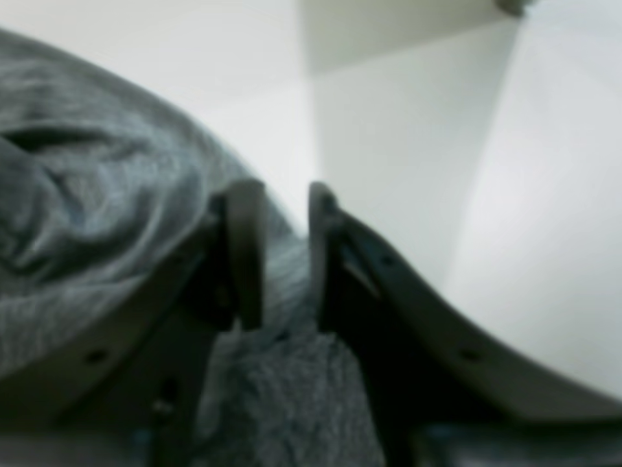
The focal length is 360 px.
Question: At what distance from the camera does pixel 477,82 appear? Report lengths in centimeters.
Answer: 25.0 centimeters.

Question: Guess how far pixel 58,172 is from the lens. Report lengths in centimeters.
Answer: Looks like 16.1 centimeters.

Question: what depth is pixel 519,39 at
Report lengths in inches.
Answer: 10.8 inches.

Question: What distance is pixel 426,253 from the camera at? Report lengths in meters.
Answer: I'd estimate 0.199 meters.

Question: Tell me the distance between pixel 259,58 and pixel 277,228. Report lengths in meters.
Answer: Around 0.116 meters, point to point.

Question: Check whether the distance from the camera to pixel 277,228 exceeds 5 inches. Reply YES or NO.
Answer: YES.

